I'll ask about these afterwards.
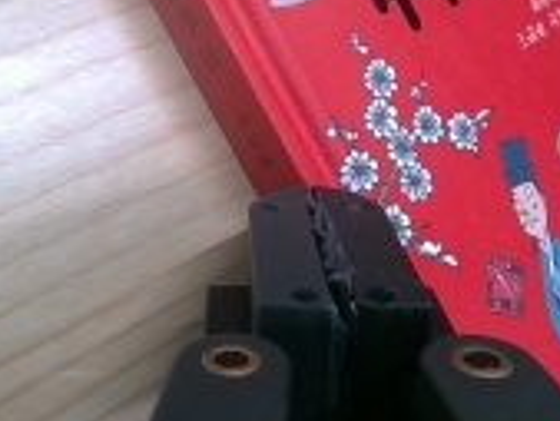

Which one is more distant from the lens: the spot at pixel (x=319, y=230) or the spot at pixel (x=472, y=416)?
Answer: spot at pixel (x=319, y=230)
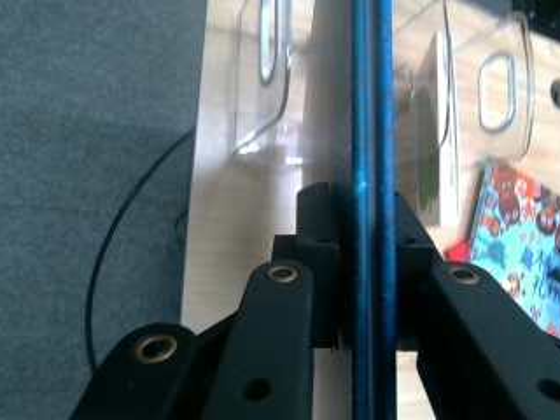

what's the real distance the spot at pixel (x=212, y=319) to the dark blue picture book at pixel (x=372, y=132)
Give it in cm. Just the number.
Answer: 31.7
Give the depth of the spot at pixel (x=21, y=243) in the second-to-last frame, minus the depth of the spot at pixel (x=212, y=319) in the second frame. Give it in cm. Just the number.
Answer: -27.3
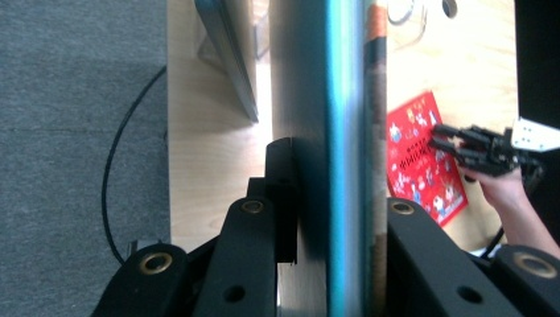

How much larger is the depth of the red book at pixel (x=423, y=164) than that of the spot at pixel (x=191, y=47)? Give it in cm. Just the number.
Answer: 16.6
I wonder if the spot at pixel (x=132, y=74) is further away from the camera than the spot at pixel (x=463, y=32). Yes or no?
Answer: Yes.
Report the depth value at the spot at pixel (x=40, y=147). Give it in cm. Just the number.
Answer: 79.4
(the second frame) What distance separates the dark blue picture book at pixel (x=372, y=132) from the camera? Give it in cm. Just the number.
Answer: 7.9
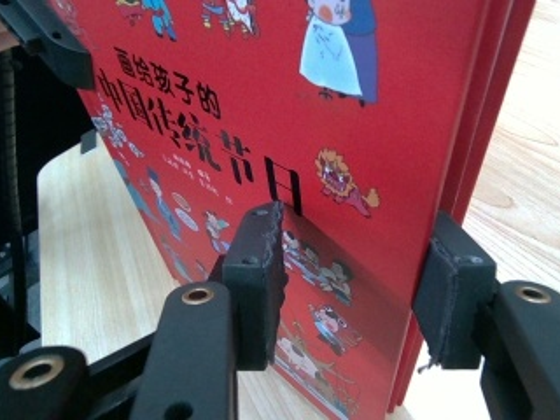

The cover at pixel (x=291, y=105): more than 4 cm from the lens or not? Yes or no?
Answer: Yes.
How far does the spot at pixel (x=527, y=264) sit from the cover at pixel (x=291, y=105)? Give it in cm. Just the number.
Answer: 21.1
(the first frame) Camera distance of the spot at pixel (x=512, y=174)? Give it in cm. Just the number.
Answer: 12.2
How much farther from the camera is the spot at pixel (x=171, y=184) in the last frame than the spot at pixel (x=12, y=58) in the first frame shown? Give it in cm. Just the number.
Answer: 9.6
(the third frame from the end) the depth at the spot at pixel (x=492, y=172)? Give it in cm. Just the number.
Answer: 47.3
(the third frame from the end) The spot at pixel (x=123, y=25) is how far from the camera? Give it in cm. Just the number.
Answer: 97.0
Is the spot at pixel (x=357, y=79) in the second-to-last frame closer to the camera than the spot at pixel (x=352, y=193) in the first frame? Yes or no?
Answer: Yes.
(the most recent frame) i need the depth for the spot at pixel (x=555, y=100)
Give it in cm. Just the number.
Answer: 28.8
